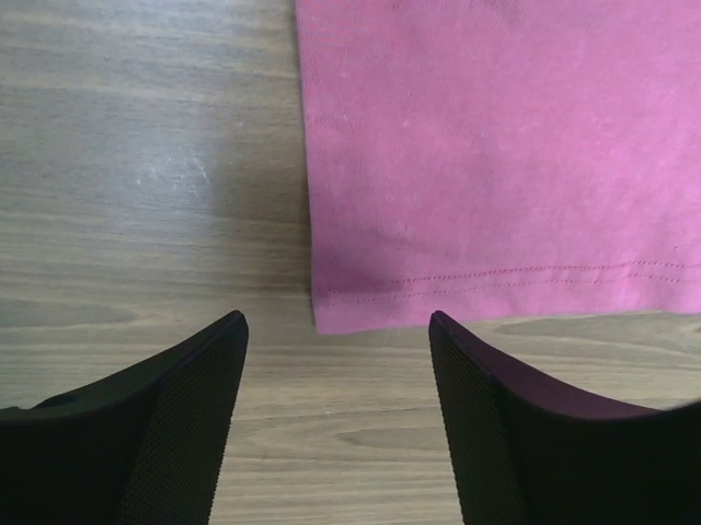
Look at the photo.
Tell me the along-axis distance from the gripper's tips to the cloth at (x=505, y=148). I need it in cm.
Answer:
4.2 centimetres
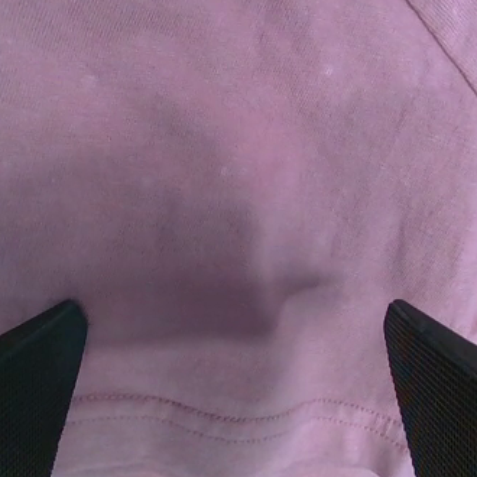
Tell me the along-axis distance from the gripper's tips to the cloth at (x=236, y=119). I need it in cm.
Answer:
4.3 centimetres
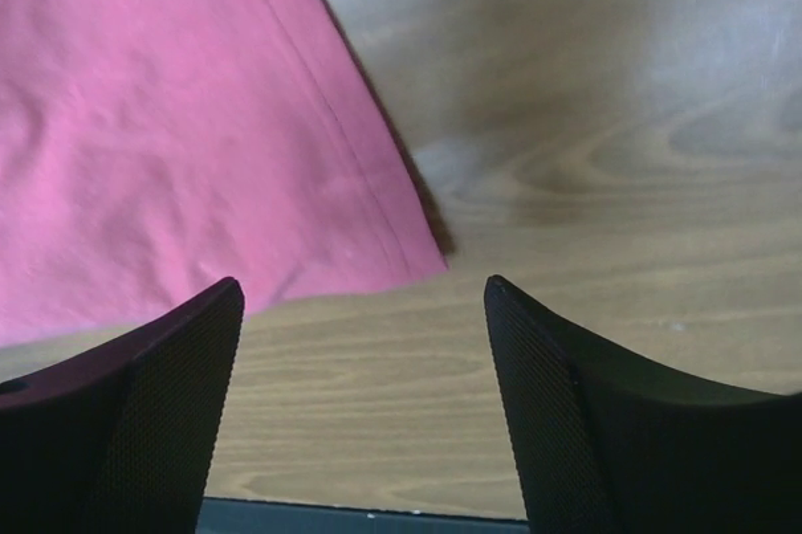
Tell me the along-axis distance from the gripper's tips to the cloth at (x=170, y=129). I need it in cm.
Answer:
6.2 centimetres
